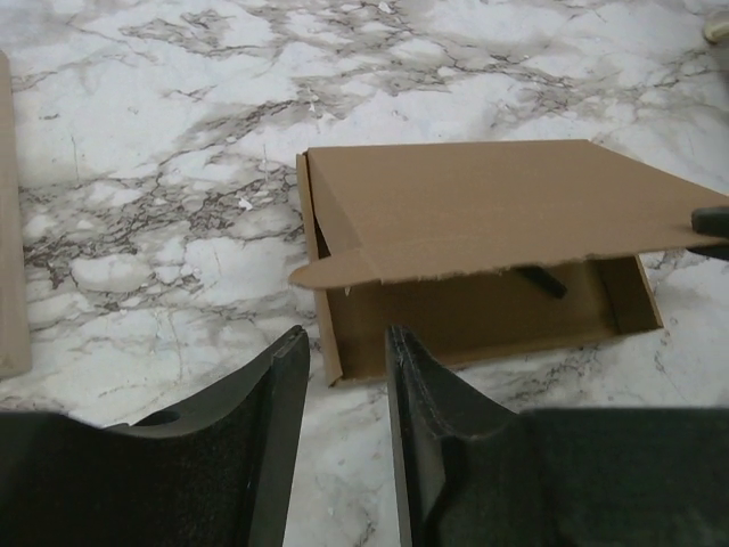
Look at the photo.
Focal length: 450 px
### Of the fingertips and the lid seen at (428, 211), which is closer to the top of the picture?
The lid seen at (428, 211).

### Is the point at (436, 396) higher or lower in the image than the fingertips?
Lower.

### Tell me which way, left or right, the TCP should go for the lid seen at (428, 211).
Right.

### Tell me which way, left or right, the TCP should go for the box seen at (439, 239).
Right.

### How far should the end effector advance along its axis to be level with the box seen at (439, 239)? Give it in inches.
About 1.1 in.

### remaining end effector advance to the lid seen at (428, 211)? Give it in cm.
About 5.5 cm.

